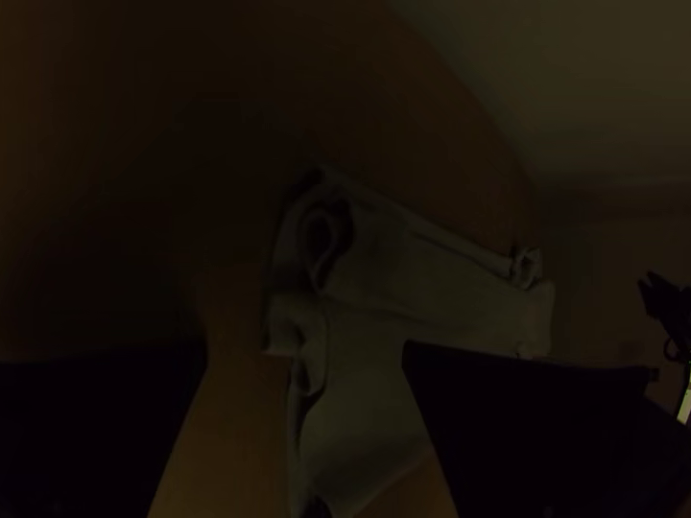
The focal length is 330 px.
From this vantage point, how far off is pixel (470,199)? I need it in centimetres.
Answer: Somewhere near 34.2 cm.
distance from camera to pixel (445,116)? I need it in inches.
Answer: Estimated at 12.5 in.
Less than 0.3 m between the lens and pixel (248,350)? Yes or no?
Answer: Yes.
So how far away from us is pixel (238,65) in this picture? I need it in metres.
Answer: Depth: 0.128 m.
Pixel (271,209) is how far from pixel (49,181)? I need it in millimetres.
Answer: The distance is about 90 mm.
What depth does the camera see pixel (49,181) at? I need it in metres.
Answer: Somewhere near 0.070 m.
